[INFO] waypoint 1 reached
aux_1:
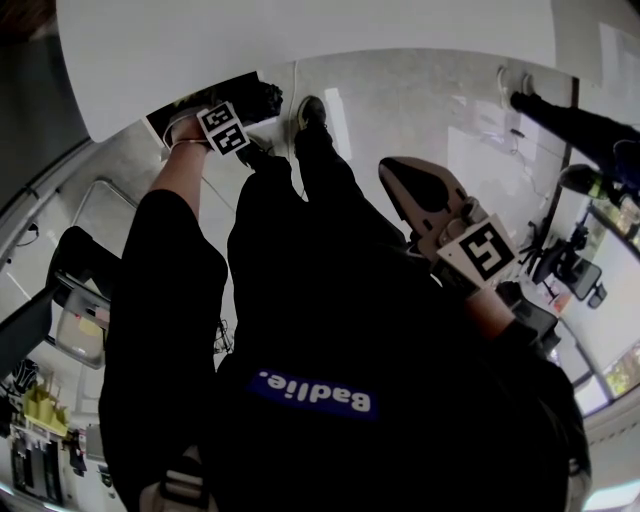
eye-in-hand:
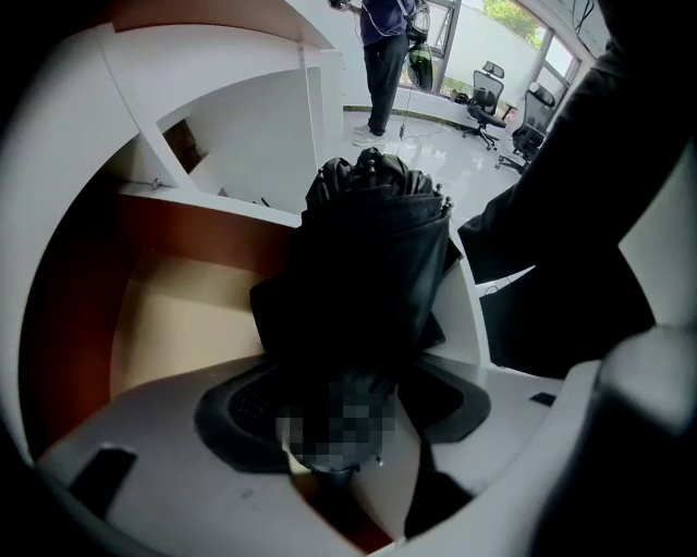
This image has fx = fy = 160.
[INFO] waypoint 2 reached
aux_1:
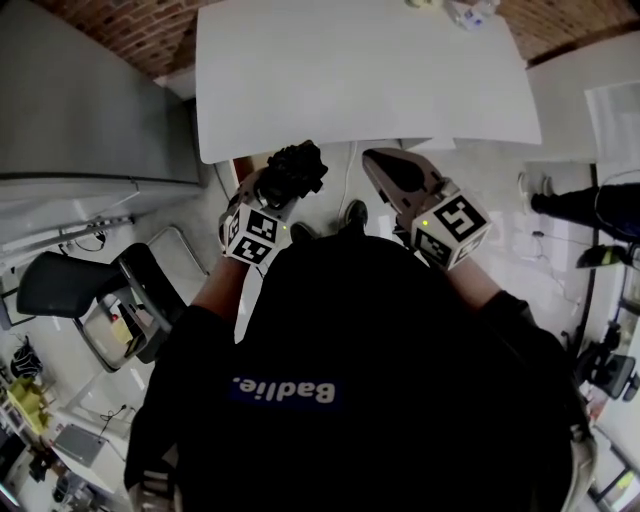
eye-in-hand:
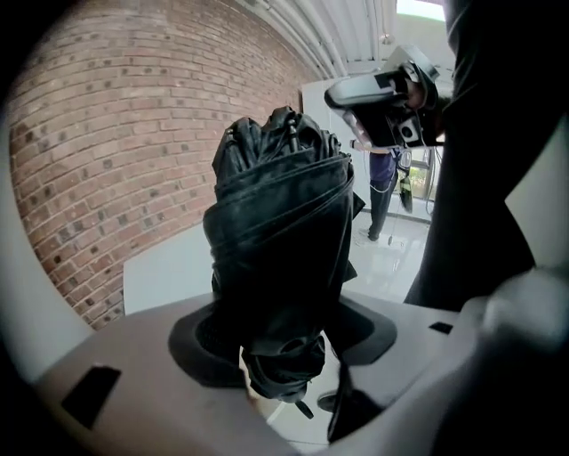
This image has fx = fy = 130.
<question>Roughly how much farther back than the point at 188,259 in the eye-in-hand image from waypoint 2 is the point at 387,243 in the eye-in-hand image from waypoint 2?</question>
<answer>122.5 cm</answer>
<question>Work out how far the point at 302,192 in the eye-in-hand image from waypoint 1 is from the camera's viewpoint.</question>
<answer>65.2 cm</answer>
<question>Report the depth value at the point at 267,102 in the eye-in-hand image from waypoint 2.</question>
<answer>86.4 cm</answer>
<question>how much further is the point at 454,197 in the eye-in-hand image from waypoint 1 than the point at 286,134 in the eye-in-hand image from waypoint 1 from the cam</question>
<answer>71.8 cm</answer>
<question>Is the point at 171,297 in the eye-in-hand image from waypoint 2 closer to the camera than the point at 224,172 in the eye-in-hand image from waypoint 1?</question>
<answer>Yes</answer>
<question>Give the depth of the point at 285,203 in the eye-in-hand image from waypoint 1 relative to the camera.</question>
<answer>68.3 cm</answer>
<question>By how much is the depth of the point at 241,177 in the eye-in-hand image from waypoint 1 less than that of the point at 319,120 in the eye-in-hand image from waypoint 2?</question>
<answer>71.7 cm</answer>
